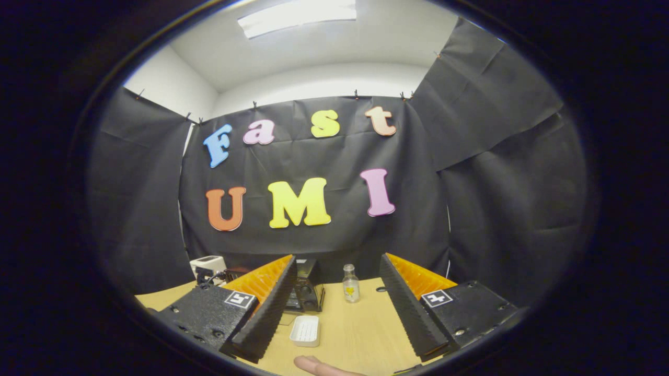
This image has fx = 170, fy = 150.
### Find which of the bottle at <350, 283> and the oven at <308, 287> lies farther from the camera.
The more distant is the bottle.

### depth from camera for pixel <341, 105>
Roughly 1.116 m.

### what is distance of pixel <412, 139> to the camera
Looks like 1.006 m.

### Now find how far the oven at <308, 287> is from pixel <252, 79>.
roughly 2.865 m

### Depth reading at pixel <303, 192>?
That's 0.950 m.

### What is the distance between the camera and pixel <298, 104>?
Maybe 1.095 m.

